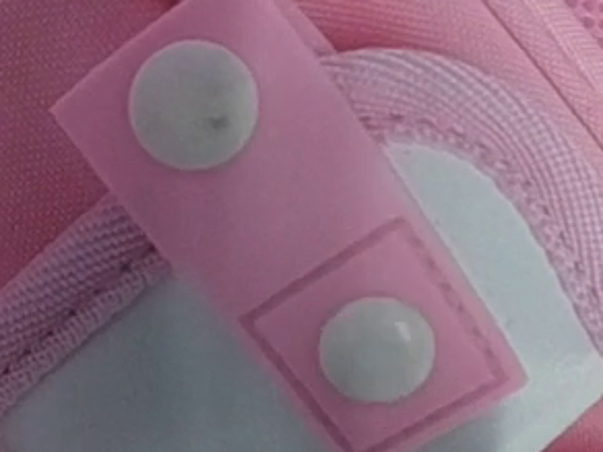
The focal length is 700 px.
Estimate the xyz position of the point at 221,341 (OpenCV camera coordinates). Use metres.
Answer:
(-0.009, 0.013, 0.081)

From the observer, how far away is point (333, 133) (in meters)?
0.079

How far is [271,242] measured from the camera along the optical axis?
7.9 cm

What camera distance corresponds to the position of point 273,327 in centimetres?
8.0

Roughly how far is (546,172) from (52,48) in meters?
0.065

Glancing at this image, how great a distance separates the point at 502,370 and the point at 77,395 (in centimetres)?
5.2

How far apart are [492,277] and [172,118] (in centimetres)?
4.2

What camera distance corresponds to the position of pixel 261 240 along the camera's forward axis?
0.261ft

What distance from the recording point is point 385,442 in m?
0.081

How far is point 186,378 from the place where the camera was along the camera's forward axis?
81 millimetres

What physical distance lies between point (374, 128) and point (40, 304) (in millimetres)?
44

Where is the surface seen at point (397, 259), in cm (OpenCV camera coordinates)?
(1.1, 0.4, 8.0)

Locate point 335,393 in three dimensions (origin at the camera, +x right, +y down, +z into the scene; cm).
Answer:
(0.4, 1.9, 8.0)

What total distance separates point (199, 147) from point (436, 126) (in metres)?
0.029

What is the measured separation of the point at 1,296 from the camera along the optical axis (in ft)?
0.258

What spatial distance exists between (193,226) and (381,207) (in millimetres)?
21

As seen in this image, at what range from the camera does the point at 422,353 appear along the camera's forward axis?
8.0 centimetres

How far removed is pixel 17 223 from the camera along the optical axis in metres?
0.082
